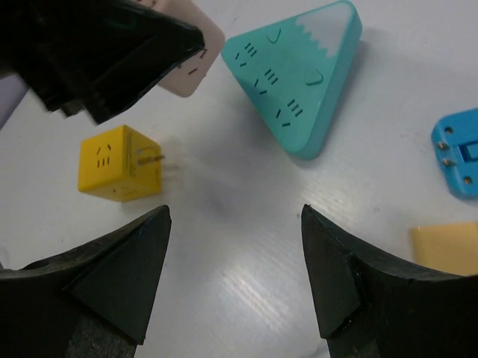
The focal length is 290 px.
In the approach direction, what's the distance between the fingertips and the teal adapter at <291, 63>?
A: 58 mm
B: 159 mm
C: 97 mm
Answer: B: 159 mm
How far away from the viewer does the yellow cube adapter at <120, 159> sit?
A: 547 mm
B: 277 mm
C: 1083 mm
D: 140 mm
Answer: B: 277 mm
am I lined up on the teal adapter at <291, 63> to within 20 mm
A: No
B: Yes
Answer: A: No
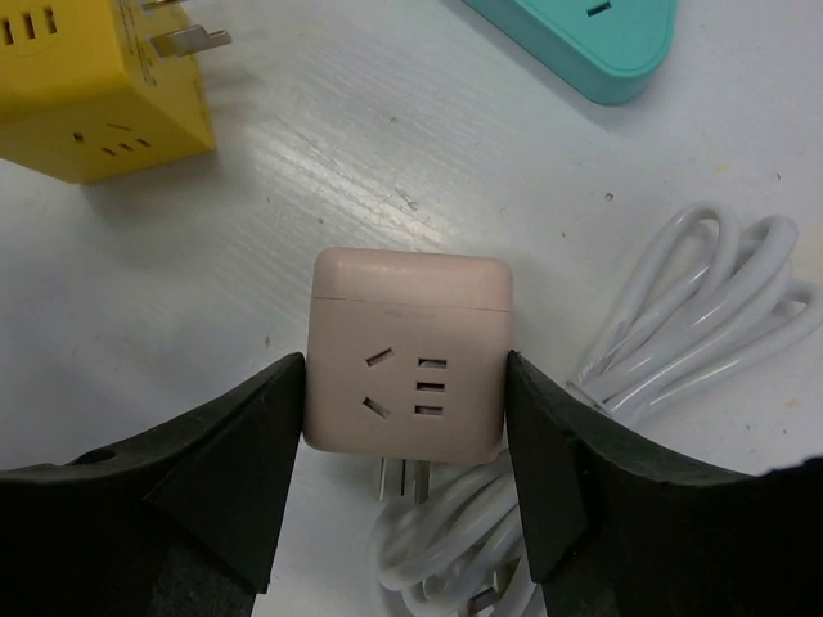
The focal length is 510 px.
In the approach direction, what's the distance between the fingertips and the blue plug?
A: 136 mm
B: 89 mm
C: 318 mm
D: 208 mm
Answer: B: 89 mm
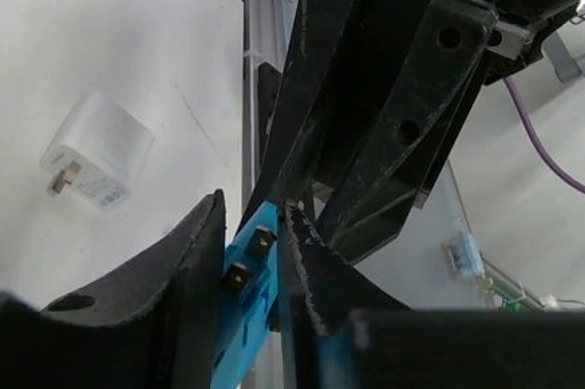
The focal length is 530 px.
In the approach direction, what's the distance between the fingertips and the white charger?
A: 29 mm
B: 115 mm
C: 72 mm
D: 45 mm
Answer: B: 115 mm
